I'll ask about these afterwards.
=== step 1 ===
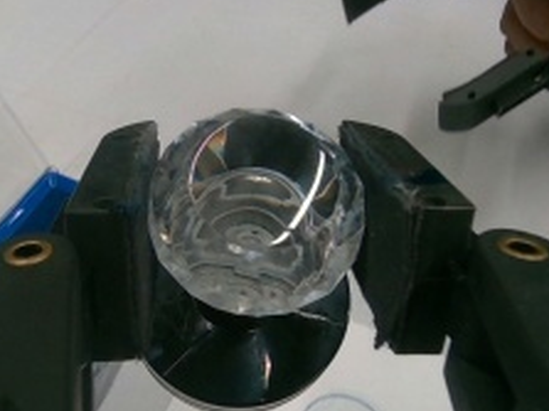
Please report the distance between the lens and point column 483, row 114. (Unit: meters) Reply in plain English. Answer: It's about 0.217 metres away.
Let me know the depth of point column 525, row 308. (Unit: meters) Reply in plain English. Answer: I'd say 0.067 metres.
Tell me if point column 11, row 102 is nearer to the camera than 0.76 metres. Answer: yes
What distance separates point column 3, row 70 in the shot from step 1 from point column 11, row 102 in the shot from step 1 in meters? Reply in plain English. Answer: Looks like 0.038 metres.
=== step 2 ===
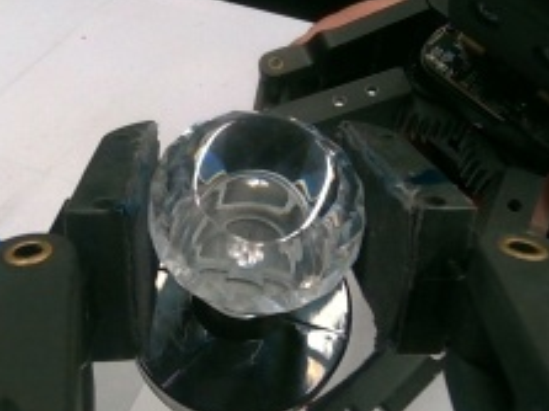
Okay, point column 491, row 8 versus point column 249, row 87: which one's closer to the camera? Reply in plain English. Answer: Point column 491, row 8, by the look of it.
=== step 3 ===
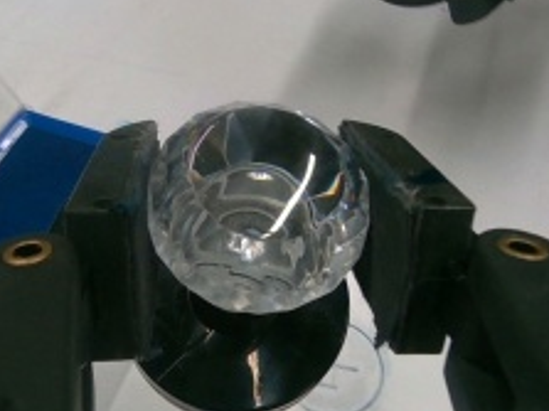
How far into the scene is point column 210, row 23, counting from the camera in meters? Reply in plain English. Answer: Maybe 0.338 metres.
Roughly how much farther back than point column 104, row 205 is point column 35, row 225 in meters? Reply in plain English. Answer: Point column 35, row 225 is farther by 0.153 metres.
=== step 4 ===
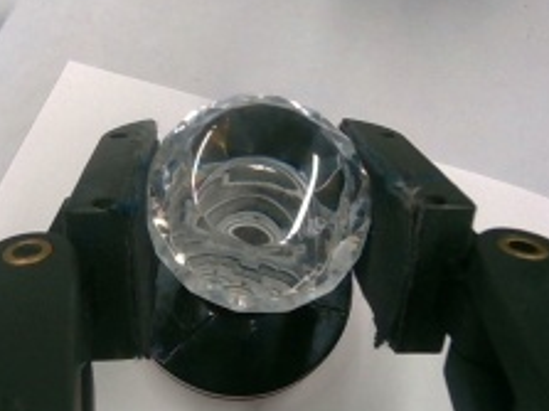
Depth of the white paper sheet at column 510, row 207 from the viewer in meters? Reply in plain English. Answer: Estimated at 0.158 metres.
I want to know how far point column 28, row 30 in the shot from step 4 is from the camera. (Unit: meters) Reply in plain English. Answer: Estimated at 0.162 metres.
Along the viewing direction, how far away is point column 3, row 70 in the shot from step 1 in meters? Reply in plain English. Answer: 0.362 metres.
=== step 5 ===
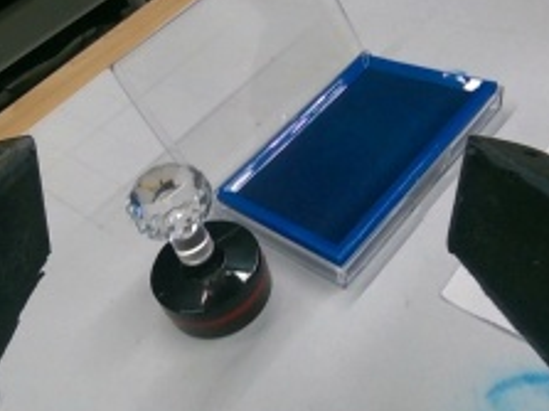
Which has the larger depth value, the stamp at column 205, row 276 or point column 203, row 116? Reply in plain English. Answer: Point column 203, row 116 lies farther out.
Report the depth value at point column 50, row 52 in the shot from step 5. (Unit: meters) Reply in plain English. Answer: I'd say 1.754 metres.
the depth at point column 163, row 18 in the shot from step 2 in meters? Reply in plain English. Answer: I'd say 0.470 metres.
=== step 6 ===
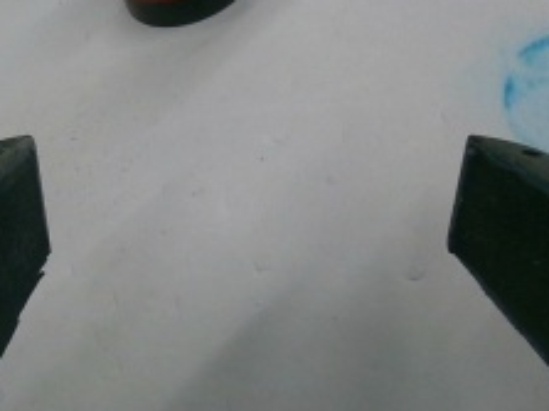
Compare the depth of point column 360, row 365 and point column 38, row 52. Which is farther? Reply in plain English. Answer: Point column 38, row 52 sits farther back.
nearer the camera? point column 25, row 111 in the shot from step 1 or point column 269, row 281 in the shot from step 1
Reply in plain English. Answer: Point column 269, row 281 in the shot from step 1 is the nearer one.
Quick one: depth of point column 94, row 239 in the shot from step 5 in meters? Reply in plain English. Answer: It's 0.302 metres away.
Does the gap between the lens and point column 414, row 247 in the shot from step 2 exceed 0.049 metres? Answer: yes
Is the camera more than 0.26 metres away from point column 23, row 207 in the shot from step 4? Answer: no
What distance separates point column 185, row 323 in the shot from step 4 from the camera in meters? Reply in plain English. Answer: Depth: 0.104 metres.
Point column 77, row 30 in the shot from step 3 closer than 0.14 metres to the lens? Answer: no
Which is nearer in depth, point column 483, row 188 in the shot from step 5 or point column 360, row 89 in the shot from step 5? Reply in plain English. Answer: Point column 483, row 188 in the shot from step 5 is the nearer one.
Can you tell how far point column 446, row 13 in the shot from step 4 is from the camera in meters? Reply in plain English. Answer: 0.185 metres, roughly.
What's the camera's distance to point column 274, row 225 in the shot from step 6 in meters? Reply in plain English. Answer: I'd say 0.140 metres.
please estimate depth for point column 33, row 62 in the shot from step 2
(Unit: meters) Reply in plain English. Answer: Around 0.390 metres.
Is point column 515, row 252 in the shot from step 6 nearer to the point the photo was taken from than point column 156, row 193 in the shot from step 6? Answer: yes
